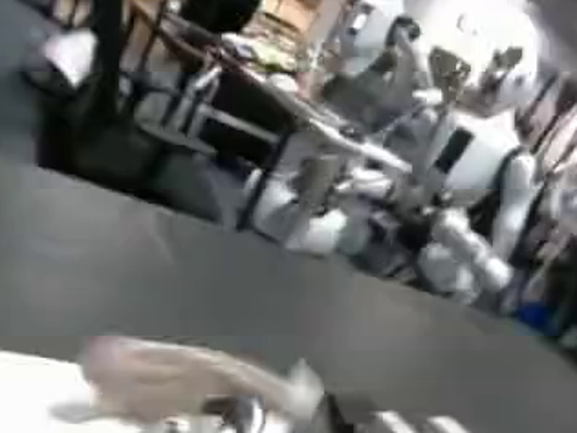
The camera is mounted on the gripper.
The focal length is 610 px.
the spot at pixel (162, 188) behind the spot at pixel (290, 274) (depth): 4 ft
distance from camera to the spot at pixel (475, 349): 2 ft
the spot at pixel (123, 155) depth: 5 ft
sensor-to-spot at pixel (54, 123) distance: 6 ft
how much farther the spot at pixel (502, 199) is than the spot at pixel (88, 233): 5 ft
